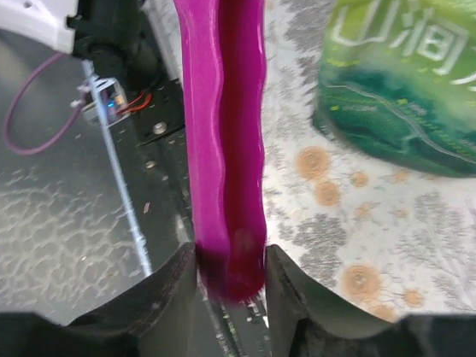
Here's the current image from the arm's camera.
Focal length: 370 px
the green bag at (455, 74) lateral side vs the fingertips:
Right.
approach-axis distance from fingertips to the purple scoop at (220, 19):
4 cm.
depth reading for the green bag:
24 cm.
